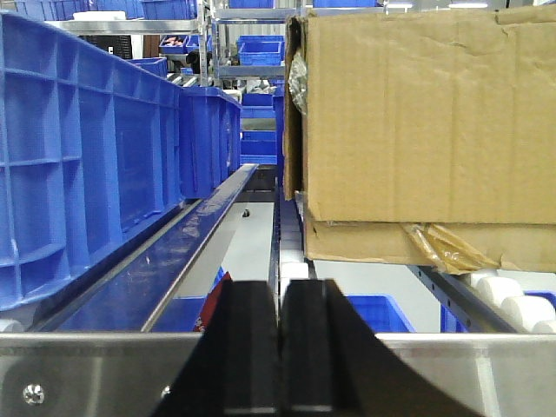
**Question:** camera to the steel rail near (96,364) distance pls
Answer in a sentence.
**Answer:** From where the picture was taken, the steel rail near (96,364) is about 18.5 centimetres away.

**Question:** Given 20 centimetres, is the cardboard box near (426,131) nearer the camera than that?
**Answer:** no

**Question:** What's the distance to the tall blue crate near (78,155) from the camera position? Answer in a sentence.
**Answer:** The picture puts the tall blue crate near (78,155) at a depth of 28.6 centimetres.

